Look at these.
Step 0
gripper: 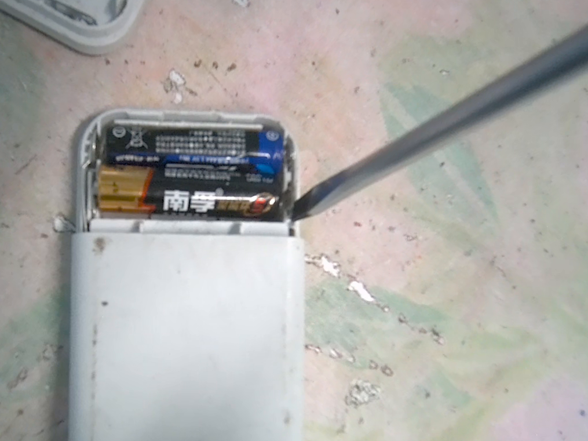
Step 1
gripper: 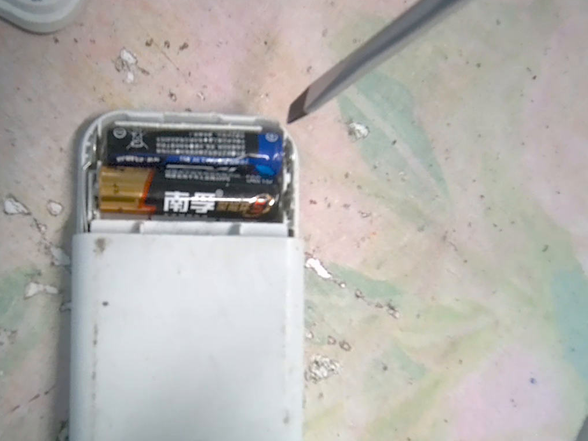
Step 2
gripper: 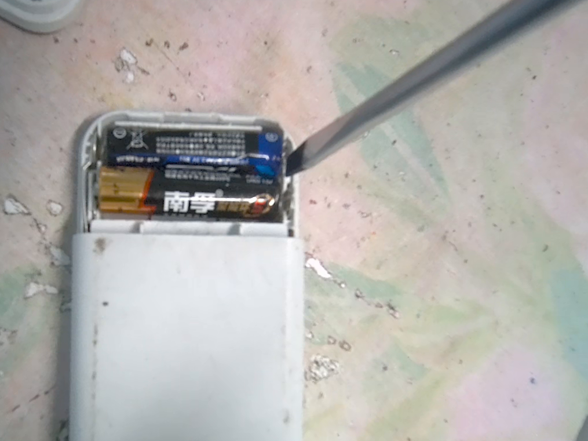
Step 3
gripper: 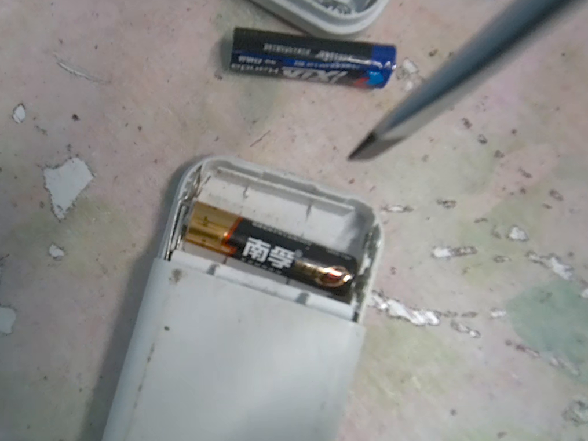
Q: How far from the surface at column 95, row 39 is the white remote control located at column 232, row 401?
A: around 103 mm
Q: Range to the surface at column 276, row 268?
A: around 102 mm
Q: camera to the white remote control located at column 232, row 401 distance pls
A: around 87 mm
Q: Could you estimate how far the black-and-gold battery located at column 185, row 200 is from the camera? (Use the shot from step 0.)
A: around 87 mm
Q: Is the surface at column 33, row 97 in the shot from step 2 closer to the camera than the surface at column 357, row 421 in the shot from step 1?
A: yes
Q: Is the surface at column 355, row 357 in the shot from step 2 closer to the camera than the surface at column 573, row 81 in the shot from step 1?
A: yes
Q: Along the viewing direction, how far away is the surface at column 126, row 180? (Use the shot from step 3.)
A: around 106 mm
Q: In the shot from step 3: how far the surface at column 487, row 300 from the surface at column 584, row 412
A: around 35 mm
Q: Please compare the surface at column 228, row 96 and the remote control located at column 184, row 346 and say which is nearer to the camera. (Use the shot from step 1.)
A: the remote control located at column 184, row 346
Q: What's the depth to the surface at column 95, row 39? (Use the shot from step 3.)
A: around 110 mm
